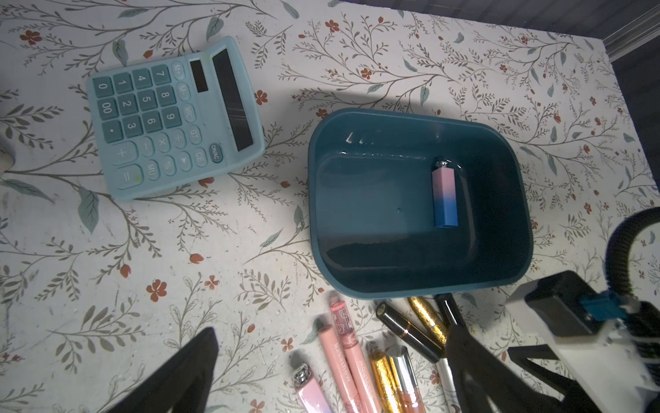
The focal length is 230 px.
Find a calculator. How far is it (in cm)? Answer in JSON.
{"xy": [177, 124], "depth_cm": 21.8}
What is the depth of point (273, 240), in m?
0.244
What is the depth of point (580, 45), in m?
0.459
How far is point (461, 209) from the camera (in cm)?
30.5
